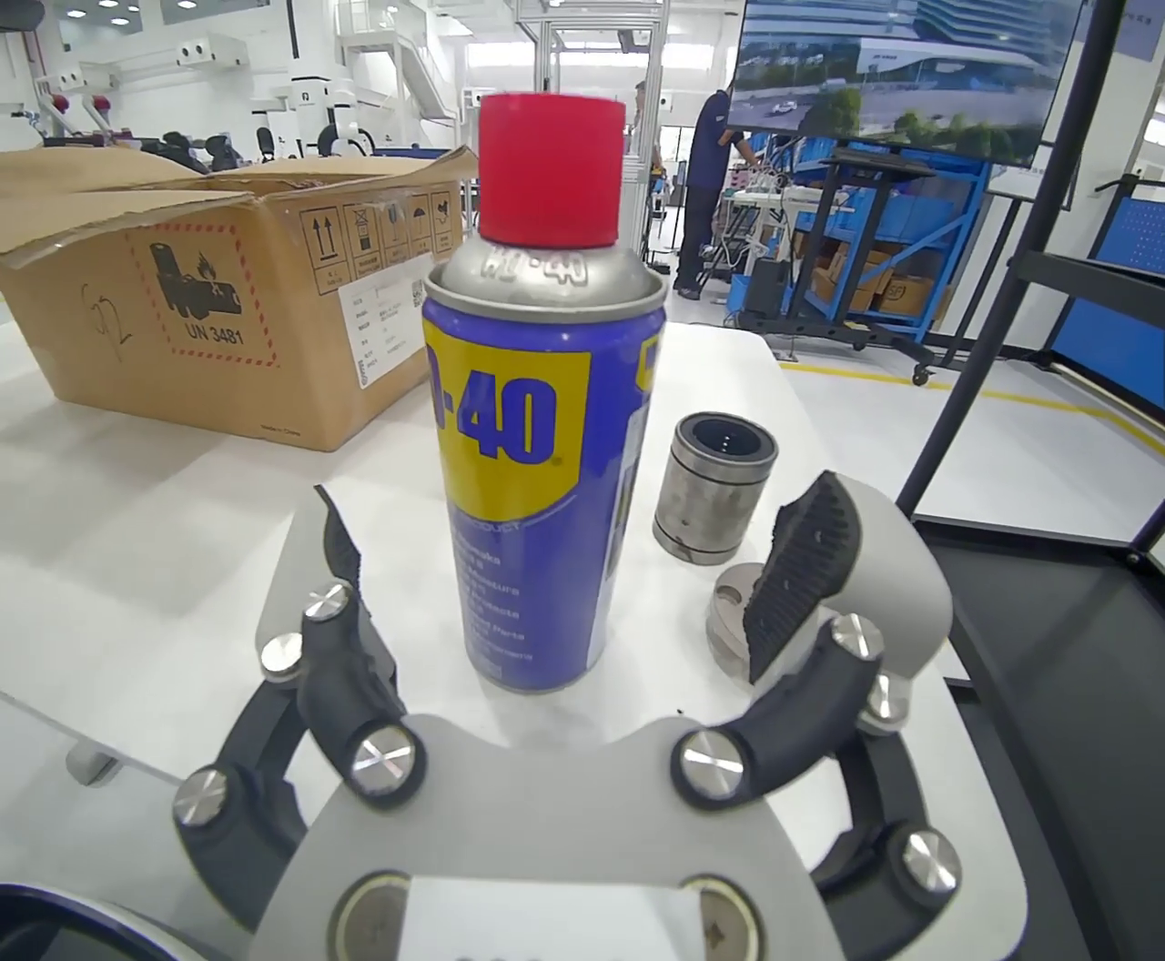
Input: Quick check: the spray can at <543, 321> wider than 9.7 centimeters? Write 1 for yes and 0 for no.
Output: 0
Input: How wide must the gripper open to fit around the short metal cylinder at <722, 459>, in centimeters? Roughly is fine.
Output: 5 centimeters wide.
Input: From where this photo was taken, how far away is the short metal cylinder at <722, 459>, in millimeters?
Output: The depth is 207 millimeters.
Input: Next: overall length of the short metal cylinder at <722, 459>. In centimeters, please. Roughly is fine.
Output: I'd put the short metal cylinder at <722, 459> at 9 centimeters.
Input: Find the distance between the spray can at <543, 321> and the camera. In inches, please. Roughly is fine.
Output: Somewhere near 3 inches.
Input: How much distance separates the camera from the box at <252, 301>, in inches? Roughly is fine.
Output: 10 inches, roughly.
